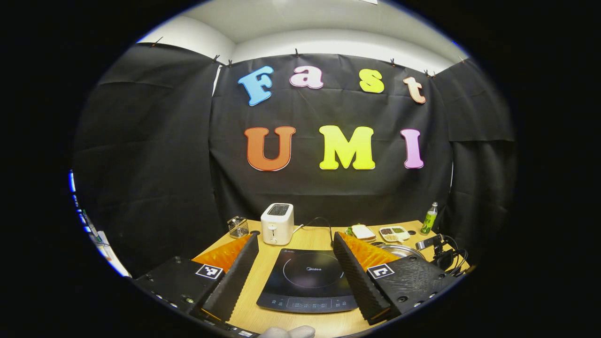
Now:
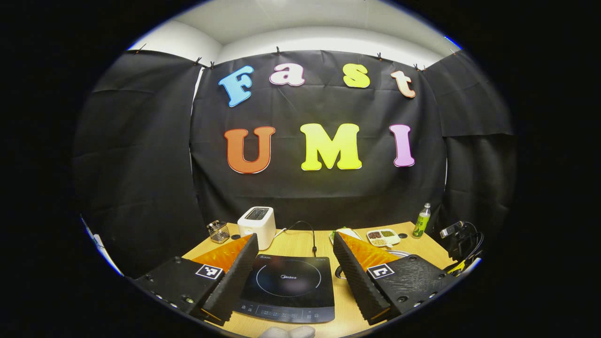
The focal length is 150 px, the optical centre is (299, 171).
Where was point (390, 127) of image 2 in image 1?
[402, 132]
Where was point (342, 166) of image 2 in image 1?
[357, 166]
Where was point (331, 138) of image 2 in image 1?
[348, 139]
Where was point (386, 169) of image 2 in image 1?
[397, 170]
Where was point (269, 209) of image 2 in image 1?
[289, 206]
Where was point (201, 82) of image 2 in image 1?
[219, 80]
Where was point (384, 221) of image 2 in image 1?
[395, 218]
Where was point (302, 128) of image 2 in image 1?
[321, 130]
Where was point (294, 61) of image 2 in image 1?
[313, 64]
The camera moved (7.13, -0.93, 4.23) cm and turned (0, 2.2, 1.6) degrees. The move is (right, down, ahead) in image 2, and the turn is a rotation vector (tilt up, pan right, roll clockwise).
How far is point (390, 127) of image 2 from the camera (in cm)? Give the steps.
Match in image 1: (402, 132)
Lens distortion: too large to triangulate
Estimated depth ~ 73.3 cm
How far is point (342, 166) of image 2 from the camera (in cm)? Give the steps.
Match in image 1: (357, 166)
Lens distortion: small
Without the rotation = (357, 166) rotated by (0, -2.2, -1.6) degrees = (350, 165)
Parallax in x = 350 - 342 = 8 px, too small to triangulate
Estimated depth ~ 77.5 cm
